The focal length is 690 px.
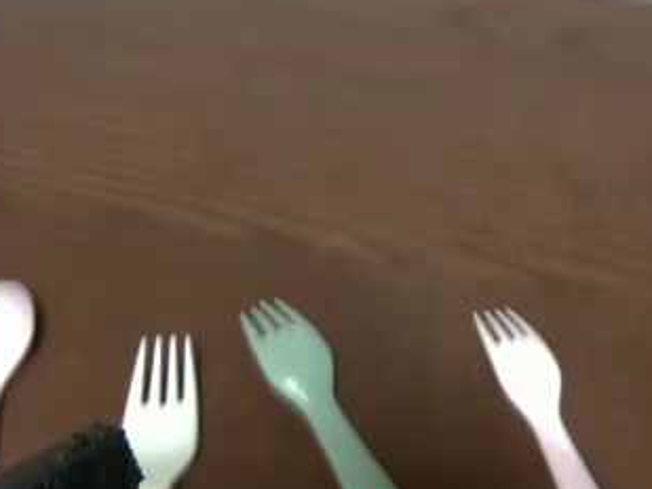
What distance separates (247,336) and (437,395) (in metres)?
0.080

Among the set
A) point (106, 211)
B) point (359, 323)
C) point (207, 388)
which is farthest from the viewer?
point (106, 211)

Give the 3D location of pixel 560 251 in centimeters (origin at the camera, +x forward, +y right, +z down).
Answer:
(32.2, 11.5, 0.4)

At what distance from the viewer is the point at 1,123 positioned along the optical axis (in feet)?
1.281

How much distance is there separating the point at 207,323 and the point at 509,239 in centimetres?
14.5

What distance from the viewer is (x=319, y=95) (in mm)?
415

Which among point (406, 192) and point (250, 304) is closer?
point (250, 304)

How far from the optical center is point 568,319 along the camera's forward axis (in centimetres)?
29.2

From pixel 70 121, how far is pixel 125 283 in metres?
0.127

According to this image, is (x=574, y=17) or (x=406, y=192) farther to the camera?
(x=574, y=17)

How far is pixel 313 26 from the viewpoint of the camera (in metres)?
0.474

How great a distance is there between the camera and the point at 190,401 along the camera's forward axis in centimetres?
26.6

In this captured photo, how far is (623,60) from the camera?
45.4 centimetres

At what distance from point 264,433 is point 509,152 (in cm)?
21.0

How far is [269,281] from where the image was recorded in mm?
311

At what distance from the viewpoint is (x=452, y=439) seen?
0.834 feet

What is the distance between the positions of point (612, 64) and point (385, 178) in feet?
0.696

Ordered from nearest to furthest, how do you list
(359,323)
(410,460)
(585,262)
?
1. (410,460)
2. (359,323)
3. (585,262)

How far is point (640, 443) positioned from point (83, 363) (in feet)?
0.709

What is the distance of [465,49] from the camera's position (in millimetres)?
459

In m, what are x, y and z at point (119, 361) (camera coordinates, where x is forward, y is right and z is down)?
(0.283, -0.077, 0.045)

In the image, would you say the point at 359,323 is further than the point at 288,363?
Yes

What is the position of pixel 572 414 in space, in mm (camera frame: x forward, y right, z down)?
(260, 97, 67)
